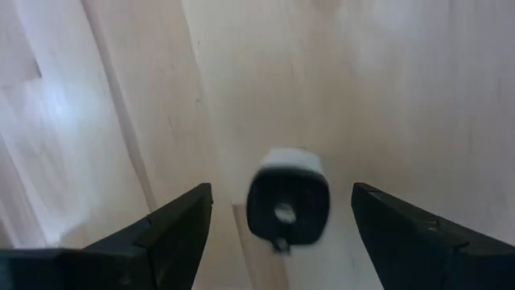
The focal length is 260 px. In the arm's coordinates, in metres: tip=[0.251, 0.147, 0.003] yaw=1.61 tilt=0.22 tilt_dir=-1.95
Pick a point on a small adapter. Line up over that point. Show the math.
Small adapter: at (287, 205)
Going straight down, the gripper lands at: (283, 192)
Gap right in the picture ≈ 0.003 m
Gap up in the picture ≈ 0.002 m
Picture right, in the arm's axes = (cos(yaw), sin(yaw)) = (cos(1.61), sin(1.61)) = (-0.039, 0.999)
Picture up, in the arm's axes = (-sin(yaw), cos(yaw)) = (-0.999, -0.039)
Move = gap right × picture right + gap up × picture up = 0.003 × (-0.039, 0.999) + 0.002 × (-0.999, -0.039) = (-0.002, 0.003) m
New position = tip + move = (0.251, 0.147) + (-0.002, 0.003) = (0.249, 0.150) m
Length of the move = √((-0.002)² + 0.003²) = 0.004 m
Lined up already (within 0.02 m)? 0.004 < 0.02, so yes
